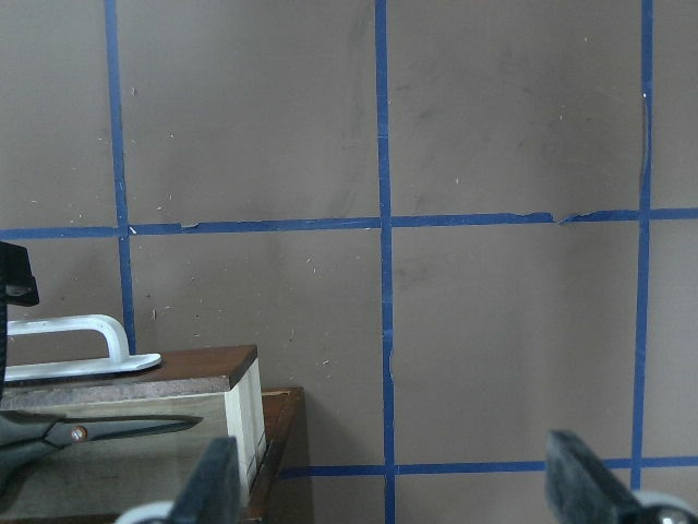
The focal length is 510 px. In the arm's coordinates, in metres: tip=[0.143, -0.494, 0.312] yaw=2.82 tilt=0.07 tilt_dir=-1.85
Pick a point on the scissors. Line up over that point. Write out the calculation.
Scissors: at (29, 436)
Spot straight below the gripper: (369, 315)
Gap right in the picture ≈ -0.205 m
Gap up in the picture ≈ -0.043 m
Picture right, in the arm's axes = (cos(yaw), sin(yaw)) = (cos(2.82), sin(2.82)) = (-0.949, 0.316)
Picture up, in the arm's axes = (-sin(yaw), cos(yaw)) = (-0.316, -0.949)
Move = gap right × picture right + gap up × picture up = -0.205 × (-0.949, 0.316) + (-0.043) × (-0.316, -0.949) = (0.208, -0.024) m
Goal = tip + move = (0.143, -0.494) + (0.208, -0.024) = (0.351, -0.518) m
Length of the move = √(0.208² + (-0.024)²) = 0.209 m
Lined up before moving (within 0.02 m)? 0.209 ≥ 0.02, so no
